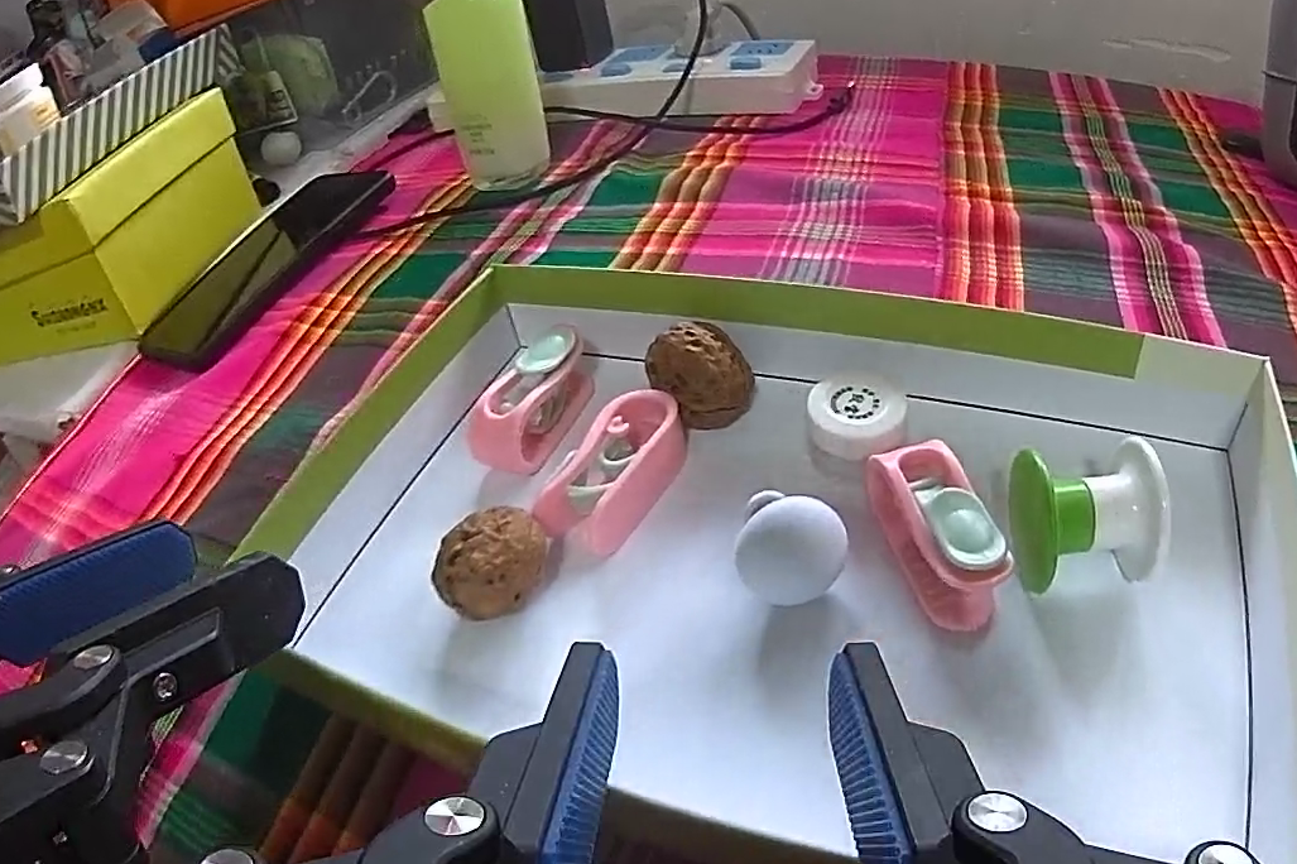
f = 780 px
**Question:** If this image had been mistakenly mirrored left-to-right, on which side of the green bottle at pixel (479,32) would the white cap at pixel (850,414) appear, left or right? Answer in JSON.
**Answer:** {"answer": "left"}

**Question:** Would pushing the white cap at pixel (850,414) toward the green bottle at pixel (479,32) send it rightward in this image? Answer in JSON.
**Answer:** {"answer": "no"}

**Question:** If both sat the same distance from one lamp, which of the white cap at pixel (850,414) or the green bottle at pixel (479,32) would cast the smaller shadow? Answer in JSON.
**Answer:** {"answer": "the white cap"}

**Question:** Is the arm less likely to bump nearby things while moving the green bottle at pixel (479,32) than while moving the white cap at pixel (850,414)? Answer in JSON.
**Answer:** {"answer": "no"}

**Question:** If a grayscale depth render shows close things white and distant things black, which would be blacker, the white cap at pixel (850,414) or the green bottle at pixel (479,32)? Answer in JSON.
**Answer:** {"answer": "the green bottle"}

